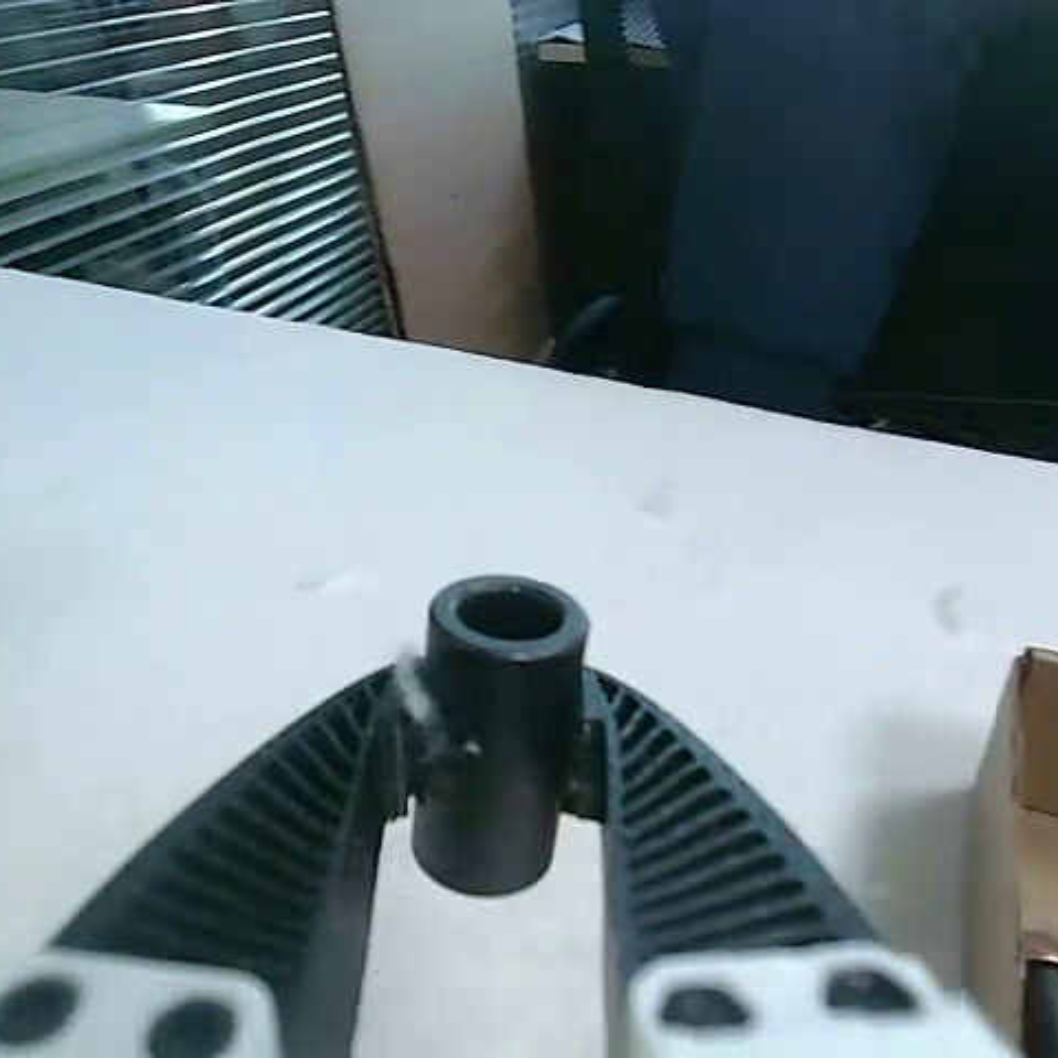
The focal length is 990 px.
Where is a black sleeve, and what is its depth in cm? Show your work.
Pixel: (499, 750)
Edges: (475, 896), (496, 577)
Size in the image = √((496 − 475)² + (896 − 577)²) = 320 px
Physical size ≈ 4.1 cm
Distance from the camera = focal length × physical size / size in the image = 990 × 4.1 / 320 = 12.7 cm
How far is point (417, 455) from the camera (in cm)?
46.1
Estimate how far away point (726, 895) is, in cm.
8.9
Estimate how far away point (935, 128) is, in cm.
57.7
